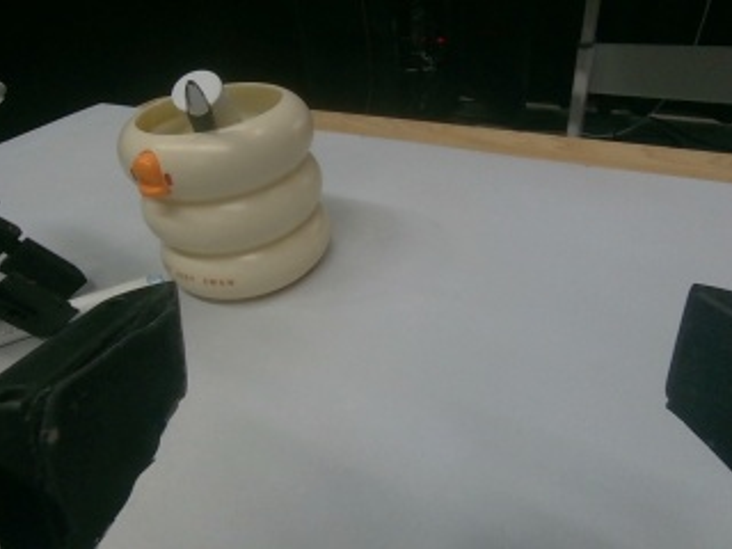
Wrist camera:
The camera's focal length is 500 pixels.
more distant of the spot at (147, 412) / the holder @ (225, 207): The holder @ (225, 207)
closer one (the spot at (664, 170), the spot at (195, 264)): The spot at (195, 264)
the spot at (529, 74) camera distance: 68.8 inches
